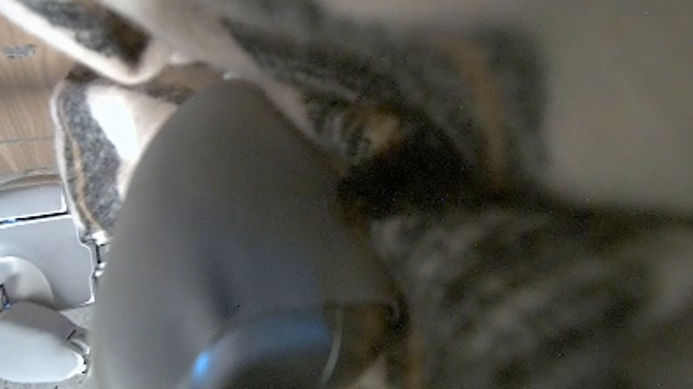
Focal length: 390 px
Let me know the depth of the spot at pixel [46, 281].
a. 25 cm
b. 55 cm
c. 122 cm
a.
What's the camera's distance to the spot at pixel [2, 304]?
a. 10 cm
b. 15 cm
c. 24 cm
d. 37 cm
c.
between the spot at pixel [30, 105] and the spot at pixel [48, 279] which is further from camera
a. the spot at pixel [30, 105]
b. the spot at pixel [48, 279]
a.
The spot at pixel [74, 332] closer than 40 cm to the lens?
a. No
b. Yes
b.
